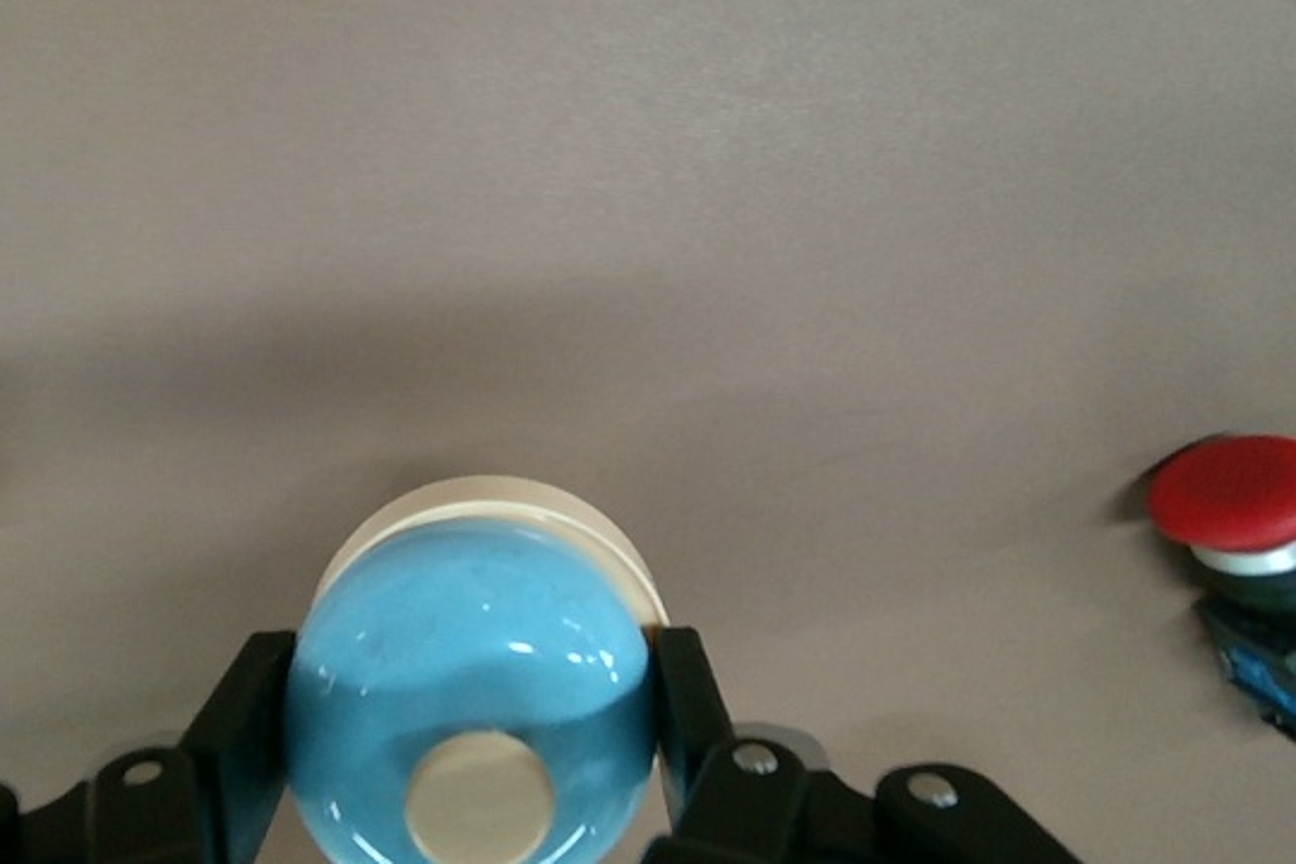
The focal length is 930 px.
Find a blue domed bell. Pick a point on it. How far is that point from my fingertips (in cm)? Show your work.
Where the fingertips would meet: at (472, 670), depth ≈ 16.4 cm
Blue domed bell: at (476, 702), depth ≈ 12.9 cm
Forward = object depth - fingertip depth = 12.9 - 16.4 = -3.5 cm
Right of the fingertips ≈ 0.3 cm
Down from the fingertips ≈ -0.8 cm
Distance = √(forward² + right² + down²) = √((-3.5)² + 0.3² + (-0.8)²) = 3.6 cm
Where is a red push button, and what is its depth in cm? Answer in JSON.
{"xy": [1230, 500], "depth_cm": 21.4}
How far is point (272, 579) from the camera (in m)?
0.238
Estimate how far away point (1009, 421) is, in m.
0.234
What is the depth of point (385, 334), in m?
0.230
